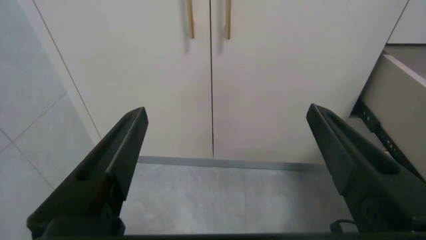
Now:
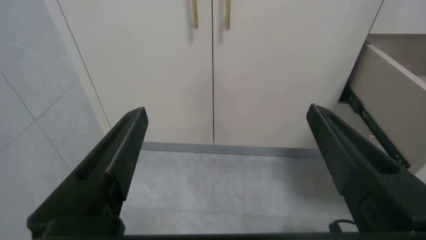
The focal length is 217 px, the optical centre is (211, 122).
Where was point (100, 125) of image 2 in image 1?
[90, 138]
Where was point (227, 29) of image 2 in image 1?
[228, 38]
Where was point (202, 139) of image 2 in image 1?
[200, 152]
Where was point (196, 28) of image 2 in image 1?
[192, 38]
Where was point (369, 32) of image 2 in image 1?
[388, 40]
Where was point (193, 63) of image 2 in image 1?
[189, 74]
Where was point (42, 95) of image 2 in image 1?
[20, 113]
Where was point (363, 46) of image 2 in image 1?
[380, 56]
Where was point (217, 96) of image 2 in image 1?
[217, 109]
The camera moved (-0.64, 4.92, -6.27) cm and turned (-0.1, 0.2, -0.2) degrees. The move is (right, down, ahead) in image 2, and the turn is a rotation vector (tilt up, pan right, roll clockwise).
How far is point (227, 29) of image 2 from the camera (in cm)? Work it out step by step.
Same point in image 1: (228, 38)
Lens distortion: small
Without the rotation = (228, 38) rotated by (0.1, -0.2, 0.2) degrees = (228, 38)
Disparity in y = 38 - 29 = 9 px, too small to triangulate
Depth by eye ~ 57.4 cm
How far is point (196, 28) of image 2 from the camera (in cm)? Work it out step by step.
Same point in image 1: (192, 38)
Lens distortion: small
Without the rotation = (192, 38) rotated by (0.1, -0.2, 0.2) degrees = (192, 37)
Disparity in y = 37 - 28 = 9 px, too small to triangulate
Depth by eye ~ 57.6 cm
